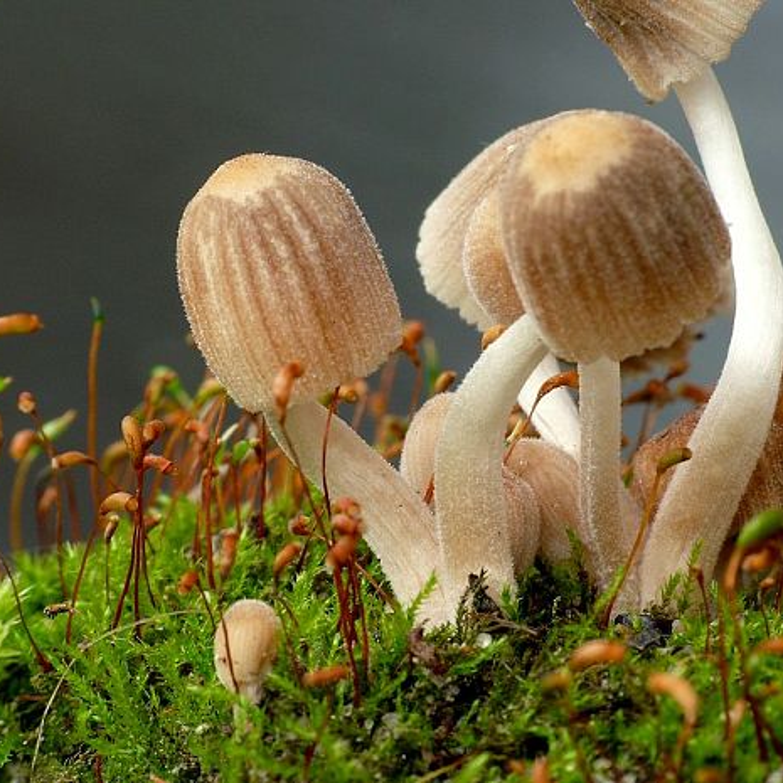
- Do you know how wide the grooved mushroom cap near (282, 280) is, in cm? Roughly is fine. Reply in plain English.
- Width-wise, the grooved mushroom cap near (282, 280) comes in at 1 centimeter.
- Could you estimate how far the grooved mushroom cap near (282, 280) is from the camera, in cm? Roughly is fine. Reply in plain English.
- The grooved mushroom cap near (282, 280) is at a depth of 8 centimeters.
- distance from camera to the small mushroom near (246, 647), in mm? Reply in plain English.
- In this image, the depth of the small mushroom near (246, 647) is roughly 80 millimeters.
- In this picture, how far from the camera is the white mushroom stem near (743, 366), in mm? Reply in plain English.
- From where the picture was taken, the white mushroom stem near (743, 366) is about 88 millimeters away.
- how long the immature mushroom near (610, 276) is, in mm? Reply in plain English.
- The real-world length of the immature mushroom near (610, 276) comes to approximately 21 millimeters.
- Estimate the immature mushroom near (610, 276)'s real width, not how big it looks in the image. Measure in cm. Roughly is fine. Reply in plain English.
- For the immature mushroom near (610, 276), the width is 1 centimeter.
